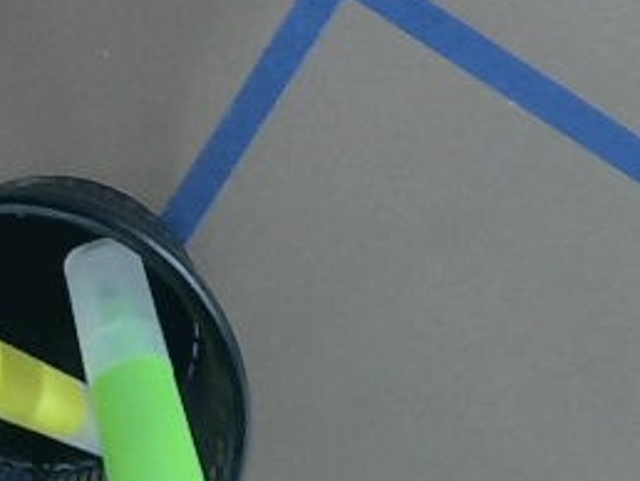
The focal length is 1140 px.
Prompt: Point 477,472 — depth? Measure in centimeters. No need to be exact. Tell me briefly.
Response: About 33 centimeters from the camera.

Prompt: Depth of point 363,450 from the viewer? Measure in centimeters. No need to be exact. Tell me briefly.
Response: 32 centimeters from the camera.

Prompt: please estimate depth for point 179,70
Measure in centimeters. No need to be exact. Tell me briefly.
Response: It's roughly 30 centimeters from the lens.

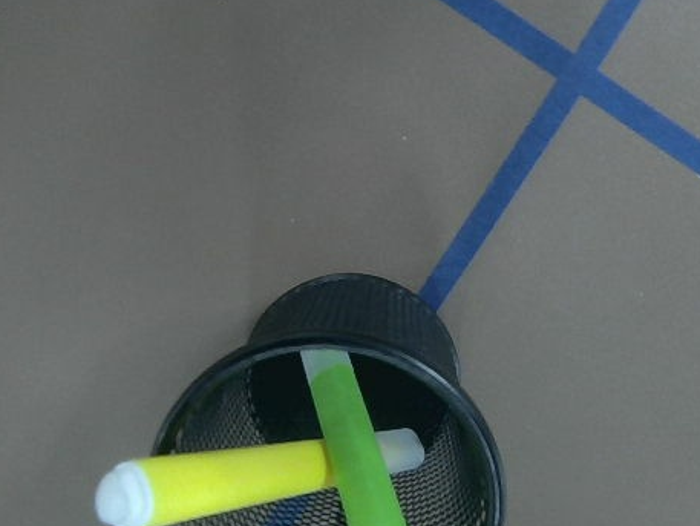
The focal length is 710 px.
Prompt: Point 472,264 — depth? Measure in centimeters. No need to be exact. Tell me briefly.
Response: About 26 centimeters from the camera.

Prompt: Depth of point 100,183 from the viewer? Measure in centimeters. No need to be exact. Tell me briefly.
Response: 26 centimeters from the camera.

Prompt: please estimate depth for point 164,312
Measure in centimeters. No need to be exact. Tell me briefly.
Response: It's roughly 27 centimeters from the lens.

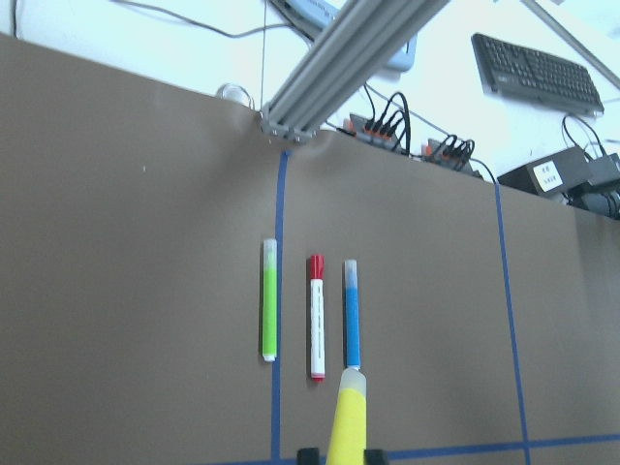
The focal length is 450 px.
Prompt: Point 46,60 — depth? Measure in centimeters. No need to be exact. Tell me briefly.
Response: About 47 centimeters from the camera.

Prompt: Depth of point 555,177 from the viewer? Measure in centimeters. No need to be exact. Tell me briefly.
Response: 90 centimeters from the camera.

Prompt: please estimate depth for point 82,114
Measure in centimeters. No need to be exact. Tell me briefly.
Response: It's roughly 47 centimeters from the lens.

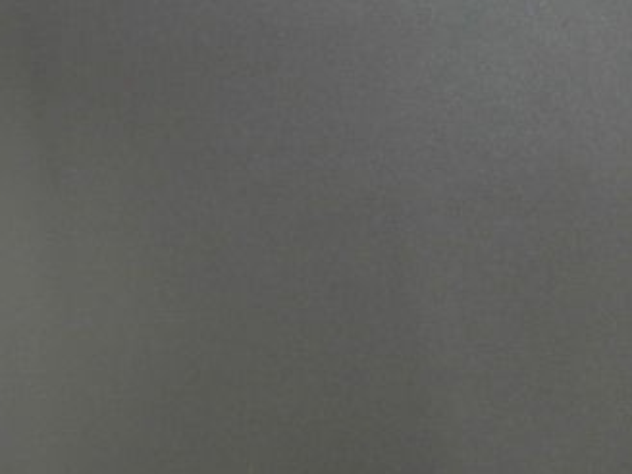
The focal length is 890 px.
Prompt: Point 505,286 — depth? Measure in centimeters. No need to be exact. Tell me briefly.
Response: About 33 centimeters from the camera.

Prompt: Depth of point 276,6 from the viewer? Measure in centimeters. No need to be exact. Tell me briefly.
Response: 36 centimeters from the camera.

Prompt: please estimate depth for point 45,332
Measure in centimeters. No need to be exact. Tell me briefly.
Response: It's roughly 35 centimeters from the lens.

